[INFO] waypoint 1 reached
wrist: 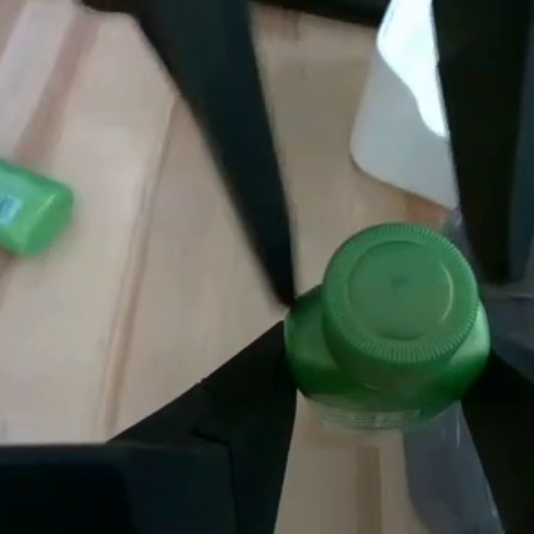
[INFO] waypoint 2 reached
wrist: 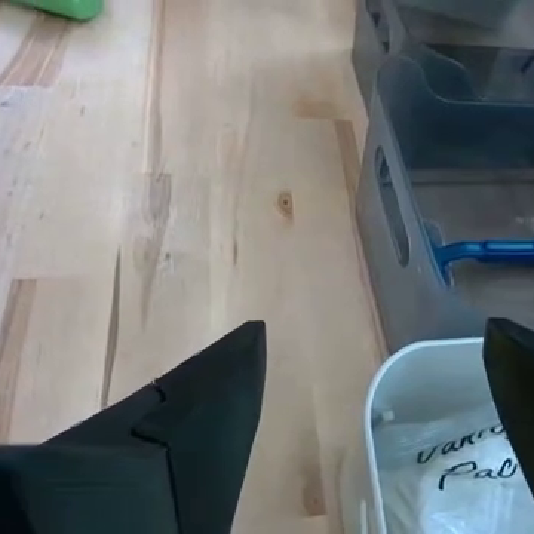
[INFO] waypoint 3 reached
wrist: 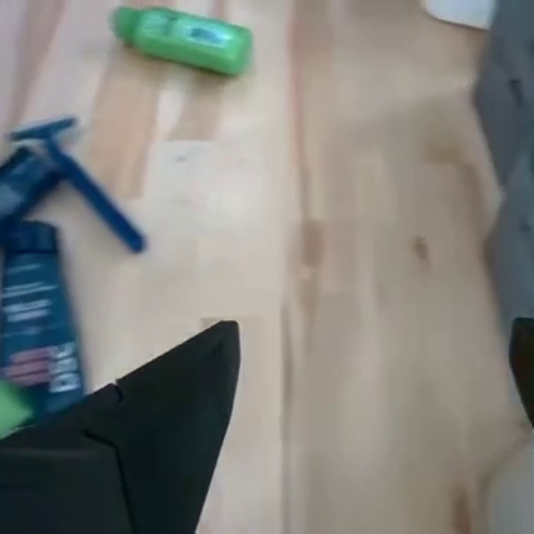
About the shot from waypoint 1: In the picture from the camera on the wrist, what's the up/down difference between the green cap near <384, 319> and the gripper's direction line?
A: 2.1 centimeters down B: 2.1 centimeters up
B
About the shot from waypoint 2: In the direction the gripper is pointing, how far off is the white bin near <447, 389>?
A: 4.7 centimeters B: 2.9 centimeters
A
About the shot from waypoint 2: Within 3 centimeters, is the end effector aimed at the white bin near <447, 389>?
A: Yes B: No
B
